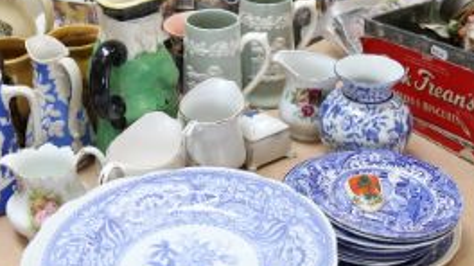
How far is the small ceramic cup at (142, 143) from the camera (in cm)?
87.3
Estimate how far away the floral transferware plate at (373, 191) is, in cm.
80.3
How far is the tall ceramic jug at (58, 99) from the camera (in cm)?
89.9
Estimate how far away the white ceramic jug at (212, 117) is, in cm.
88.0
